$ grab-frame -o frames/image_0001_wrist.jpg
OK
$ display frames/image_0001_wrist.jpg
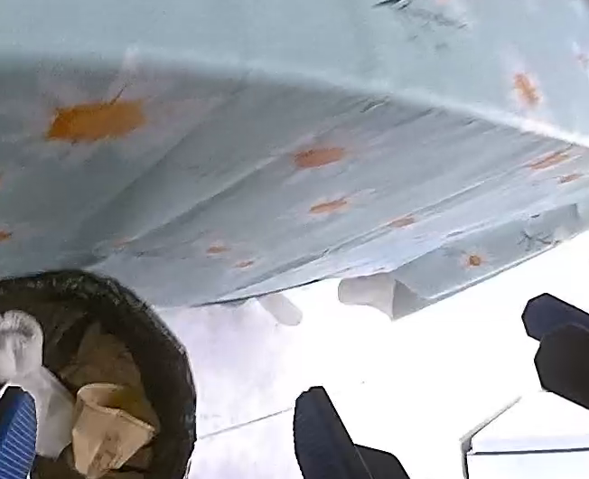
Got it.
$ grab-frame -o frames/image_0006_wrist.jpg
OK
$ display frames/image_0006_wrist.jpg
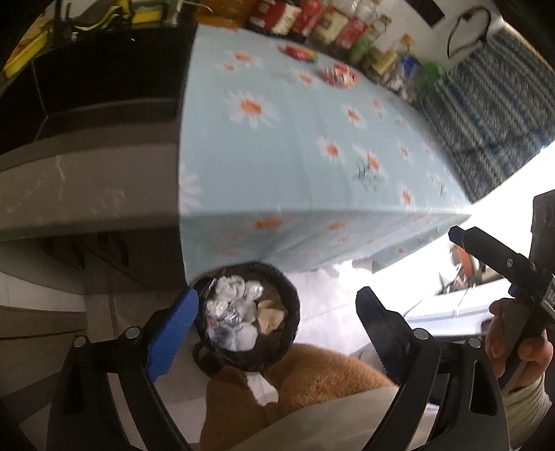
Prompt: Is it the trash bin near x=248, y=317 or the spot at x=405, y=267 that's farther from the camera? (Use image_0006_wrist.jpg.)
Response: The spot at x=405, y=267

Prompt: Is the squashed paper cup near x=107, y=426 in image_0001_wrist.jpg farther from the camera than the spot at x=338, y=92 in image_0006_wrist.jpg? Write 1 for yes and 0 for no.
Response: 1

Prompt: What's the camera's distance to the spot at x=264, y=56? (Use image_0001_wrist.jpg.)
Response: Roughly 14.3 centimetres

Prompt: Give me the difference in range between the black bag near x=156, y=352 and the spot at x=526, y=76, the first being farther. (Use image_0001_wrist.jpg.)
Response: Roughly 18.8 centimetres

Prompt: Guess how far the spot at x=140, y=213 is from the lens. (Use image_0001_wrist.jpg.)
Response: Roughly 25.2 centimetres

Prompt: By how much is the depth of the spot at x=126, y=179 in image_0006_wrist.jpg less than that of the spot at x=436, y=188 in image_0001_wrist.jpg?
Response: 21.1 centimetres

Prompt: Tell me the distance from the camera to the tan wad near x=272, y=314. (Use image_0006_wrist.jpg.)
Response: Roughly 51.2 centimetres

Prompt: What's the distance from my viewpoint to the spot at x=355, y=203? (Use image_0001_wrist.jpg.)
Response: Roughly 33.2 centimetres

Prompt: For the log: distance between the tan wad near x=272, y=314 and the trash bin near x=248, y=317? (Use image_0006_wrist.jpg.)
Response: Roughly 6.4 centimetres

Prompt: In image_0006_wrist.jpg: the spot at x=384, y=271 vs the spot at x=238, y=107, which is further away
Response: The spot at x=384, y=271

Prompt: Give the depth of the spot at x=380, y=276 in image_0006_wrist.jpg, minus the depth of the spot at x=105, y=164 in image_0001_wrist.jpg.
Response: 123.0 centimetres

